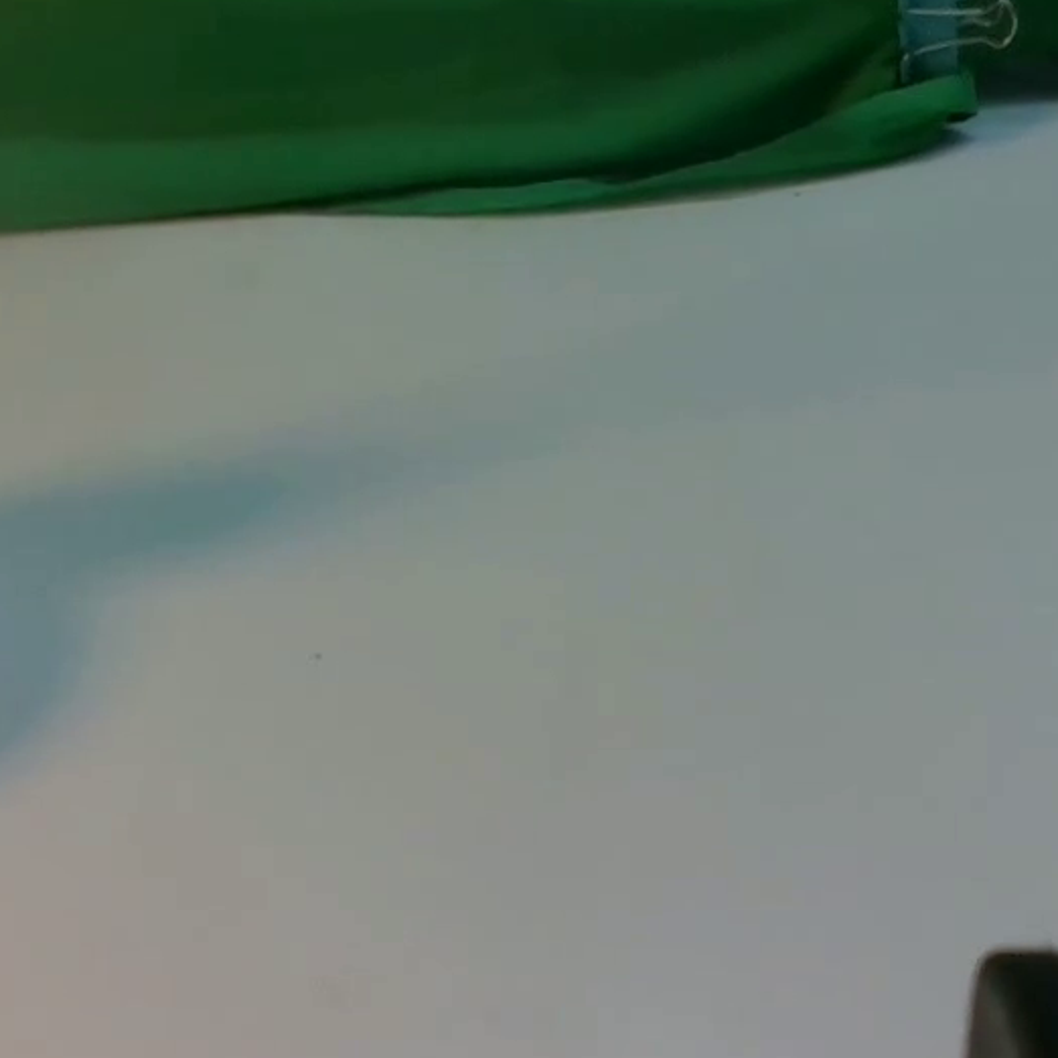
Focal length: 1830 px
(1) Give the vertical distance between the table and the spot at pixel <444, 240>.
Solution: approximately 0.0 inches
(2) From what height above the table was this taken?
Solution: approximately 9.6 inches
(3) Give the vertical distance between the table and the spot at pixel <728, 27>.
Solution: approximately 1.9 inches
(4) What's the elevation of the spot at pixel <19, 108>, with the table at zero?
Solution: approximately 1.6 inches
